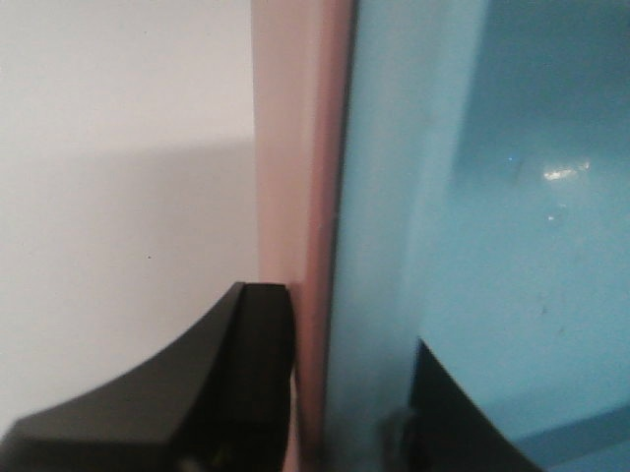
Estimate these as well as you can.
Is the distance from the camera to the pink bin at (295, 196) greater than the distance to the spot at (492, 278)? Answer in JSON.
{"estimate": false}
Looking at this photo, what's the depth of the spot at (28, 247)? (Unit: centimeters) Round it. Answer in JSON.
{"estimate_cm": 27}
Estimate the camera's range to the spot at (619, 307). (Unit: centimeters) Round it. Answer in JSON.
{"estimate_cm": 19}
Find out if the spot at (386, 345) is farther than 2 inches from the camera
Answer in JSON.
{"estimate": true}
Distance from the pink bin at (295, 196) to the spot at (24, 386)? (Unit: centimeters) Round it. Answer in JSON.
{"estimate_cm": 25}
